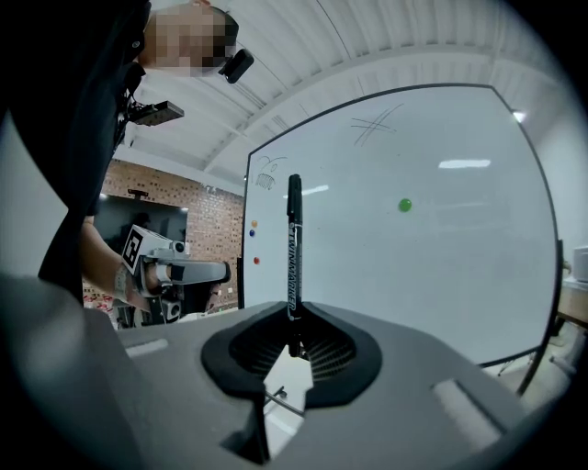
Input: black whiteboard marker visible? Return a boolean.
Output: True
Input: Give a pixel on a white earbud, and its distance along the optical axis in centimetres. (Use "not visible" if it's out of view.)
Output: not visible
